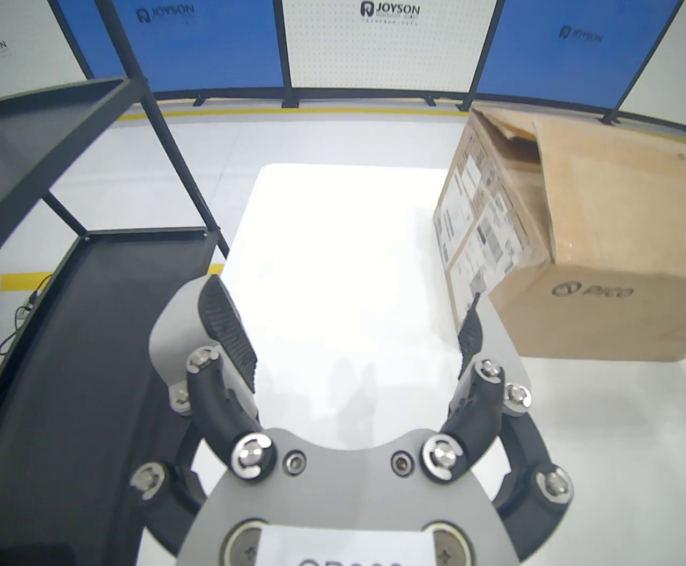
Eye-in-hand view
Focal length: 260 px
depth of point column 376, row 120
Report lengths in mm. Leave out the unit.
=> 1911
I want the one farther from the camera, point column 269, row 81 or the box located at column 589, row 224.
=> point column 269, row 81
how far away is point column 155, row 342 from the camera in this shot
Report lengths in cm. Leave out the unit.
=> 7.7
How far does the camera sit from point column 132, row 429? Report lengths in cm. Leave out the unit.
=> 40.5
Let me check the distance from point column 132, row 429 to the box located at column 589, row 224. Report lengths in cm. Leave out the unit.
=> 65.3
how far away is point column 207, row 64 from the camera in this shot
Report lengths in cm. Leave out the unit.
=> 179.4
